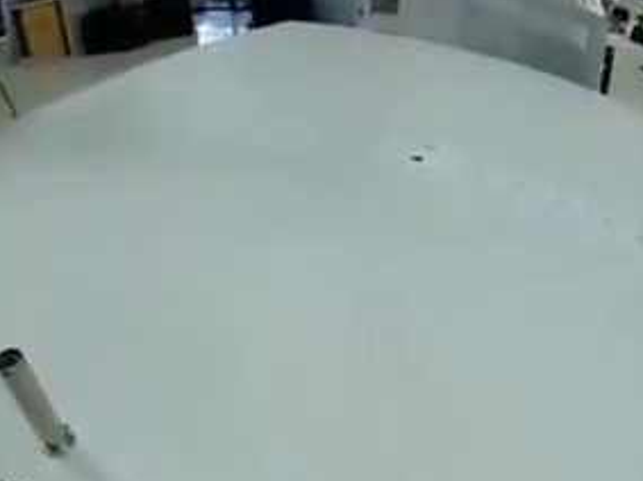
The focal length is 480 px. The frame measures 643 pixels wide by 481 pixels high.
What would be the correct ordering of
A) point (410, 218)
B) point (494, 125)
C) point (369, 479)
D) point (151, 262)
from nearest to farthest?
point (369, 479), point (151, 262), point (410, 218), point (494, 125)

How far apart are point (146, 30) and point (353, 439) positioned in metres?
5.142

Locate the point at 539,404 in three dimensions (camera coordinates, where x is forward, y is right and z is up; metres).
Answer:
(0.212, 0.112, -0.072)

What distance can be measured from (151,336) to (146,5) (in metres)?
5.047

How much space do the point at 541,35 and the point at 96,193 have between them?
37.43 inches

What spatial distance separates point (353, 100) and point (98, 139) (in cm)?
28.8

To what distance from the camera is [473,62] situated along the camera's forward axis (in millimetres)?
818

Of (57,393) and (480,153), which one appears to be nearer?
(57,393)

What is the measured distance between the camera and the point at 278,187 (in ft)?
1.200

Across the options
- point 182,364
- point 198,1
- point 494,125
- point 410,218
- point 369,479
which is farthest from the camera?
point 198,1

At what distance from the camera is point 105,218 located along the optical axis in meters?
0.324

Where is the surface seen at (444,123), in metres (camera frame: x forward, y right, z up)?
(0.512, 0.140, 0.130)

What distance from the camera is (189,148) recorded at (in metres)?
0.425

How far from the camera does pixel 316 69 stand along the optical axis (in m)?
0.672

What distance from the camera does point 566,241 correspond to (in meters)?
0.337

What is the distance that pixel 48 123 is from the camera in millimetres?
512

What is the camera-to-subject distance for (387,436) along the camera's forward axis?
0.192 meters

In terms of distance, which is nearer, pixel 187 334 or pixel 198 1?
pixel 187 334

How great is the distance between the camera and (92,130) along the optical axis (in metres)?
0.478

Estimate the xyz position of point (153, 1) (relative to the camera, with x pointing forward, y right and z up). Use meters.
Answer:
(4.327, -1.503, 2.545)

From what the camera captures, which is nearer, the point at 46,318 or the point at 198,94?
the point at 46,318

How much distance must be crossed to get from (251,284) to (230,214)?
3.13 inches
